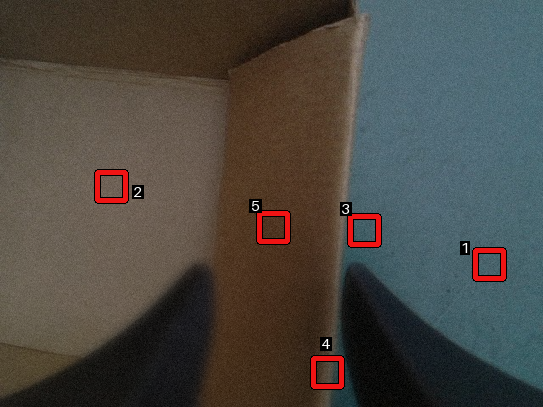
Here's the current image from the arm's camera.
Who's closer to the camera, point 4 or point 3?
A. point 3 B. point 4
B. point 4
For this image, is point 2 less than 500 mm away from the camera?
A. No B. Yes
B. Yes
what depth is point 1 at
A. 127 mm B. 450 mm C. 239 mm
C. 239 mm
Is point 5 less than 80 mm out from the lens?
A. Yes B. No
B. No
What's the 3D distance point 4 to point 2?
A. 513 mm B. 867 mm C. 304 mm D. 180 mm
D. 180 mm
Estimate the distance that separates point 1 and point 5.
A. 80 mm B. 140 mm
B. 140 mm
